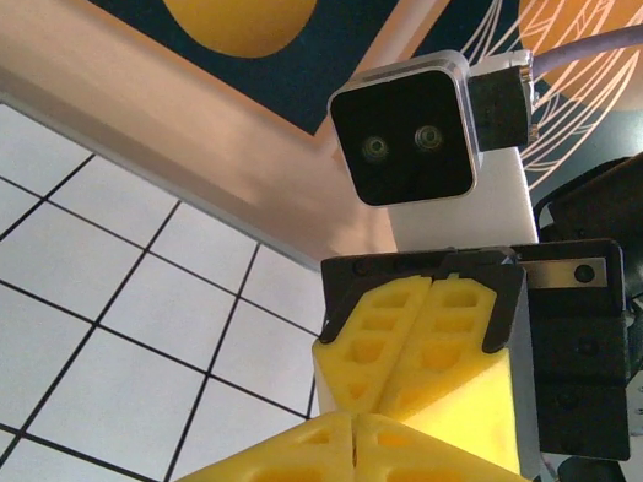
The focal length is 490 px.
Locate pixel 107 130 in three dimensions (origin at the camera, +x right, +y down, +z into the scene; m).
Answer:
(-0.262, -0.135, 0.610)

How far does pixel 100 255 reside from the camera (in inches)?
17.64

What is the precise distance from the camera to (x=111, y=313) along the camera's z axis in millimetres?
414

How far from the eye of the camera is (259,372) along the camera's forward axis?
449mm

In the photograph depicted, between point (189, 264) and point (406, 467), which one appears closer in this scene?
point (406, 467)

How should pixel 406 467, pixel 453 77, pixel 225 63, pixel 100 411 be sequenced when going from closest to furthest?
pixel 406 467, pixel 453 77, pixel 100 411, pixel 225 63

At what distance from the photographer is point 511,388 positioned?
0.101 meters

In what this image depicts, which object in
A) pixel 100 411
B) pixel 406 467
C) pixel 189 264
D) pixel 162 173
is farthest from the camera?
pixel 162 173

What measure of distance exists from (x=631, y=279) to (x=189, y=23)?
0.492 m

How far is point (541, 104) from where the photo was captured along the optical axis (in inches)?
20.78

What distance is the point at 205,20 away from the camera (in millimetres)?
525

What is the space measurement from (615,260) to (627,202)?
2.92 inches

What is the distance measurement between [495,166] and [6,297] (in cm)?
37.6

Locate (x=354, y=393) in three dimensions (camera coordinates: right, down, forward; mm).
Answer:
(7, 34, 106)

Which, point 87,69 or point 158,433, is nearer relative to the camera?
point 158,433

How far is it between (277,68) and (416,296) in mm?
465

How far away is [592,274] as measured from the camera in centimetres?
14.9

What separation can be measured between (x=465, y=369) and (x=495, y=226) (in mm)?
82

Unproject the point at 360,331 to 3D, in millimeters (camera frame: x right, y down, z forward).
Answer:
(10, 24, 127)

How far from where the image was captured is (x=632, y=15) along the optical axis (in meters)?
0.465

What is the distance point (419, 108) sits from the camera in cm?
14.9

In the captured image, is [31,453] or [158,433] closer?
[31,453]

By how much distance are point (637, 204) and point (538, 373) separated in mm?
100
